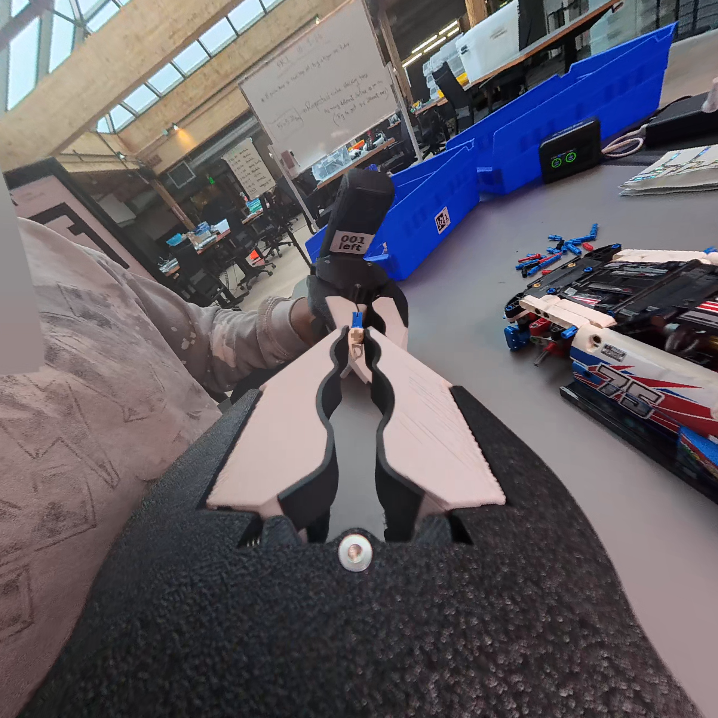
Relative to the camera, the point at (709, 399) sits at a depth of 12.9 cm.
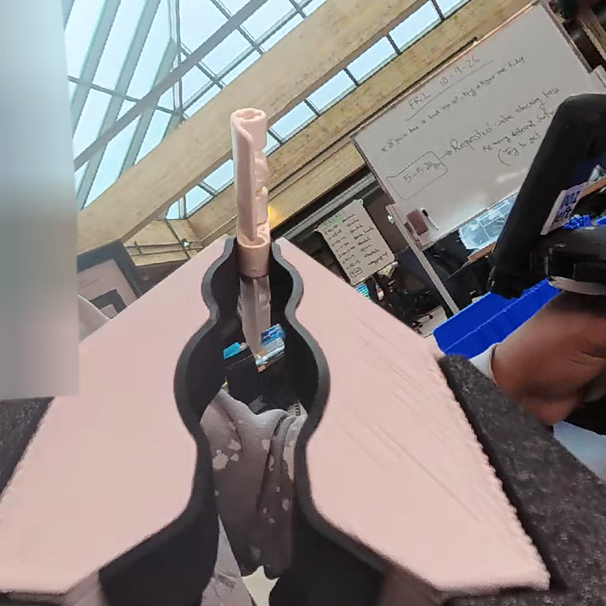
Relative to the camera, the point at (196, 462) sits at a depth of 7.6 cm.
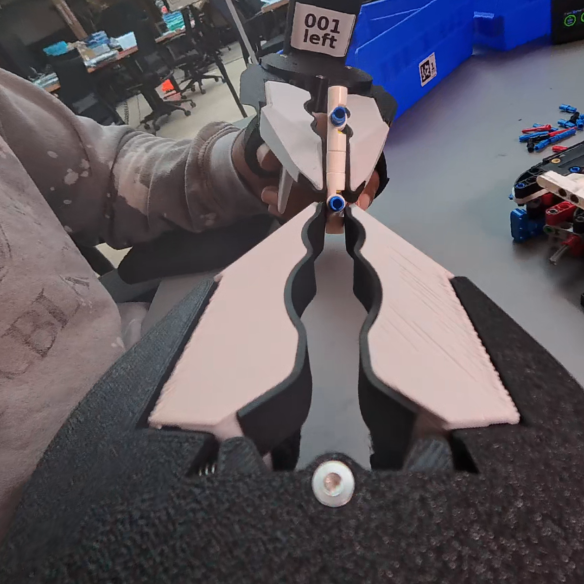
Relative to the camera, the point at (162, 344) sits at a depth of 8.3 cm.
